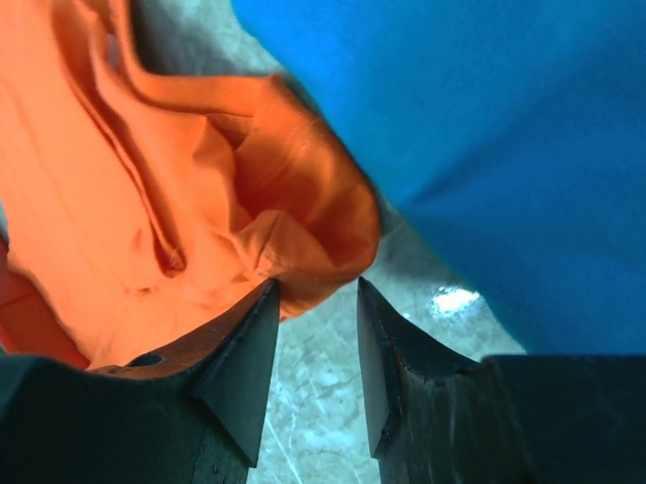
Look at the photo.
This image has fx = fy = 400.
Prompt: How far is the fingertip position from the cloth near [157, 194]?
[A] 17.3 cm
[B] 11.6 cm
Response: [B] 11.6 cm

